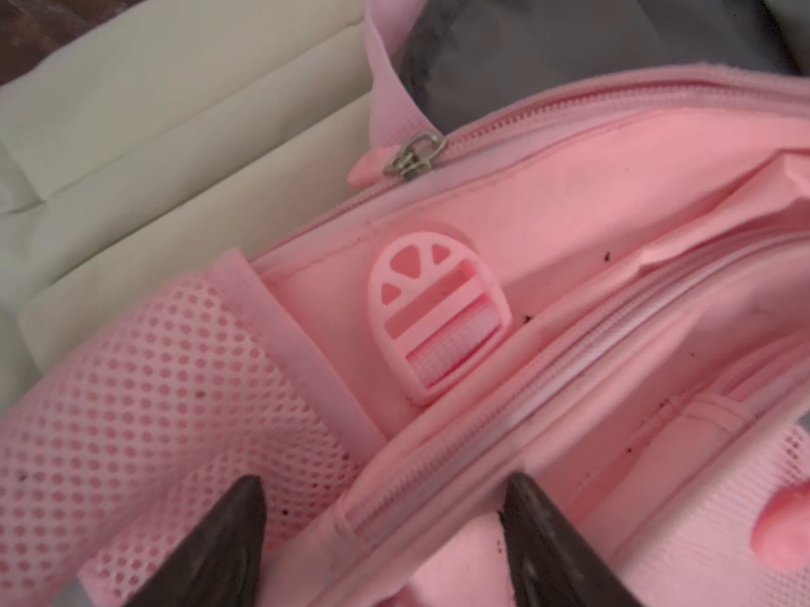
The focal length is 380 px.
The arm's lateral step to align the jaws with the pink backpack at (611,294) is 0.058 m right.
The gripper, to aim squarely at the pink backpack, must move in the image up.
